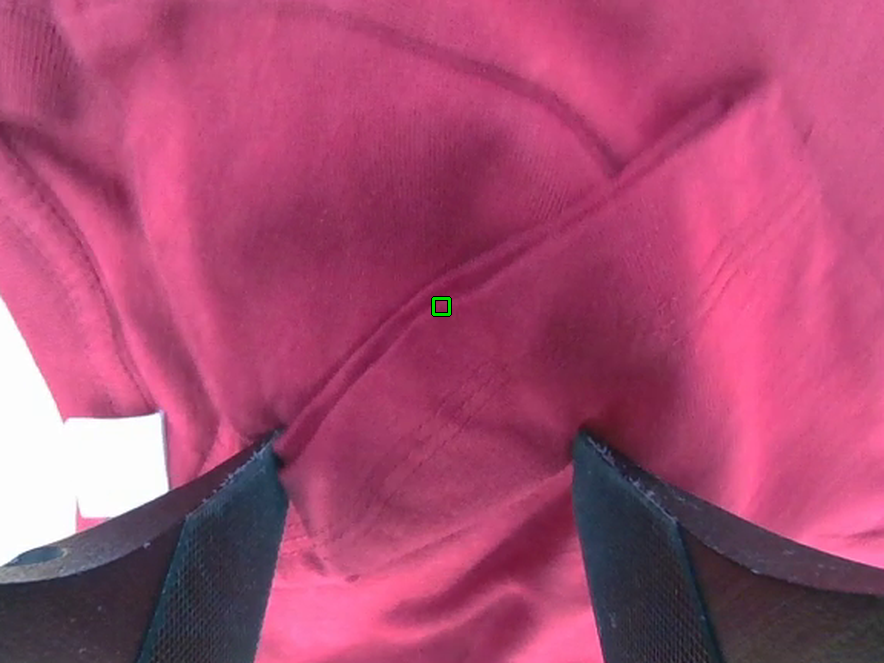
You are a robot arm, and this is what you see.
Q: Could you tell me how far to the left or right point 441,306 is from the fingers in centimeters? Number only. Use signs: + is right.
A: +0.2
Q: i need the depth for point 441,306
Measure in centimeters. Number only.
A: 13.7
